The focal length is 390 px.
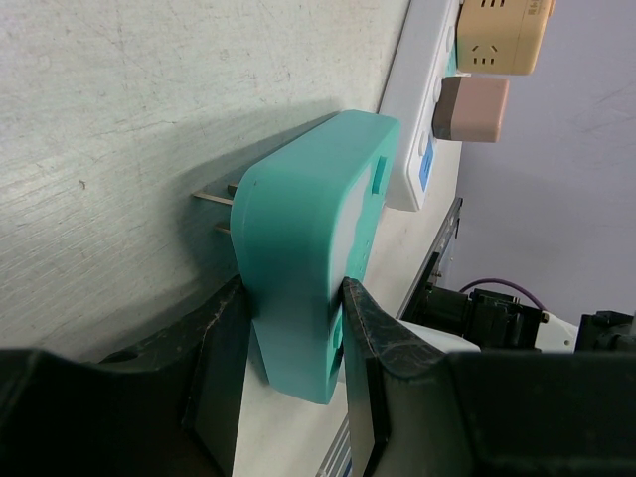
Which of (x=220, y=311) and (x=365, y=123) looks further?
(x=365, y=123)

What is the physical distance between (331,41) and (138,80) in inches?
4.56

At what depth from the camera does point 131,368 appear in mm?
64

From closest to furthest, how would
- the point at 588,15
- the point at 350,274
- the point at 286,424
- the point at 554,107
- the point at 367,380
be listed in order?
the point at 367,380, the point at 350,274, the point at 286,424, the point at 588,15, the point at 554,107

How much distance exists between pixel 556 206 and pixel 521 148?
12.6 cm

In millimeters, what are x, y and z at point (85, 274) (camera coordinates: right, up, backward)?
(-58, -8, -100)

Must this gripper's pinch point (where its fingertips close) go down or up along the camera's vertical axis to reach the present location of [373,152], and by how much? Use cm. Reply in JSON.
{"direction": "up", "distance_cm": 5.0}

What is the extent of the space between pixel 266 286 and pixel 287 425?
0.15 meters

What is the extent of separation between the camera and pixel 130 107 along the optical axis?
10.2 cm

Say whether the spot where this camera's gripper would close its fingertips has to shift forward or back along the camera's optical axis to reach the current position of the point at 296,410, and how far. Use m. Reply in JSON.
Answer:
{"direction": "forward", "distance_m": 0.097}

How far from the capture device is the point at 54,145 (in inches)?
3.42

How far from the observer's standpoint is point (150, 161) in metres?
0.11

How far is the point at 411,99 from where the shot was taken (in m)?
0.26

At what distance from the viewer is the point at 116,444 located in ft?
0.18

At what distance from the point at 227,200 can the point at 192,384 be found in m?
0.07

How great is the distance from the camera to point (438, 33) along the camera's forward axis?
0.26 meters

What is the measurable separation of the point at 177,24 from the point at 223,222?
6.5 centimetres

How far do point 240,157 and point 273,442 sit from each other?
0.17 metres

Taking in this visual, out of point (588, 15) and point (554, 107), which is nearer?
point (588, 15)

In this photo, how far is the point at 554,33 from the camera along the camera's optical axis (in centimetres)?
57.1

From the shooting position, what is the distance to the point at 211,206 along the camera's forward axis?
0.14 metres

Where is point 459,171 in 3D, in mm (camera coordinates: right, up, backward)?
(282, 134, -737)

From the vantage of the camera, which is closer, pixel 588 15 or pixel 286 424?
pixel 286 424

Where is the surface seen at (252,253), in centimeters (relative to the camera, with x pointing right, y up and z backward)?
(-1.7, -0.3, -11.4)

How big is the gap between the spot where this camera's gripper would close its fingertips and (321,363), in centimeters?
3.4

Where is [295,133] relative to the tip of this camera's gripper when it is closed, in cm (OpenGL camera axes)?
(-0.1, 6.6, -2.7)

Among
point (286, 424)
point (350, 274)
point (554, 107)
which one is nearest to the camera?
point (350, 274)
